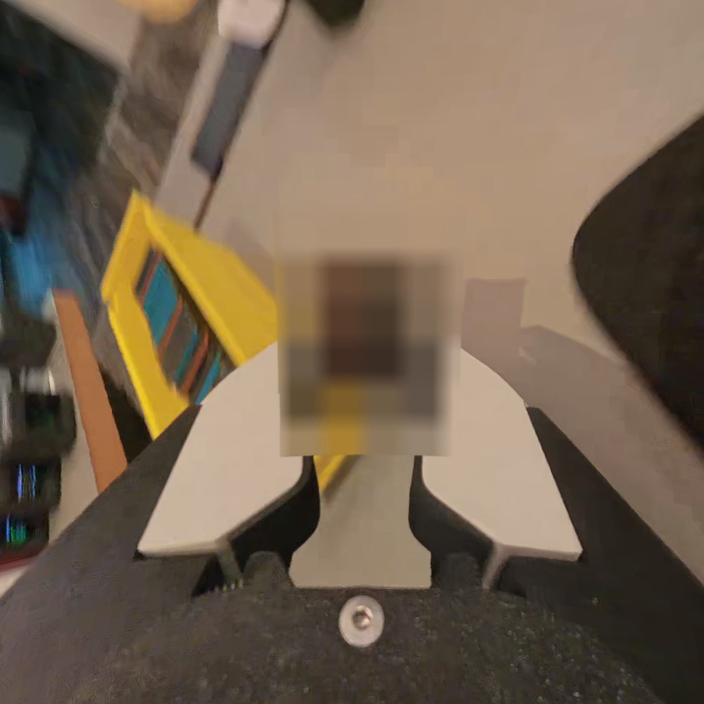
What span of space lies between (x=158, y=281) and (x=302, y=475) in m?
0.335

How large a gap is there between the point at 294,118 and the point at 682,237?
35.4 centimetres

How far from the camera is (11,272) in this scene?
16.432 ft

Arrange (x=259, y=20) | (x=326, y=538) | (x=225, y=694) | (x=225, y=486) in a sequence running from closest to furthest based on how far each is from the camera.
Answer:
(x=225, y=694), (x=225, y=486), (x=326, y=538), (x=259, y=20)

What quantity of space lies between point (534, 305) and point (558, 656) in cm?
19.3

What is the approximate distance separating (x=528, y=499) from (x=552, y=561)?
12 mm

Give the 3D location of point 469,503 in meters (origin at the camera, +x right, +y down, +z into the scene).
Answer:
(0.022, 0.028, 0.067)

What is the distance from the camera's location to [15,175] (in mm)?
4679

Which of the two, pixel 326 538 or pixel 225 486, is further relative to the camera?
pixel 326 538

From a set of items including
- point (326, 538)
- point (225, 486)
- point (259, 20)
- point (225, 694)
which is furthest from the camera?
point (259, 20)

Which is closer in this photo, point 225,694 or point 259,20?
point 225,694

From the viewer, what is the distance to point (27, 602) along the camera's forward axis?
55 mm

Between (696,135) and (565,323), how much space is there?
0.093 meters

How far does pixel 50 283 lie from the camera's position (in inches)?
157.22

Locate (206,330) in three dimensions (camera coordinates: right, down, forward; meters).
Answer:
(-0.110, -0.015, 0.290)

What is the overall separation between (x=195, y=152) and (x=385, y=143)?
0.342m

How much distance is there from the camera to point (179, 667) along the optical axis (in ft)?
0.145

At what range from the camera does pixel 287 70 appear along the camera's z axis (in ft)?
1.315

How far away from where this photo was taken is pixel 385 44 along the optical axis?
0.311m

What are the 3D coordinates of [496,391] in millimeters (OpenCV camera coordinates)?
(38, 10, 96)

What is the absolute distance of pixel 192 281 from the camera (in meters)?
0.263

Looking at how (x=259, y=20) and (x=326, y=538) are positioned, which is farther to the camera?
(x=259, y=20)

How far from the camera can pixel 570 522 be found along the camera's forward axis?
6.3 cm
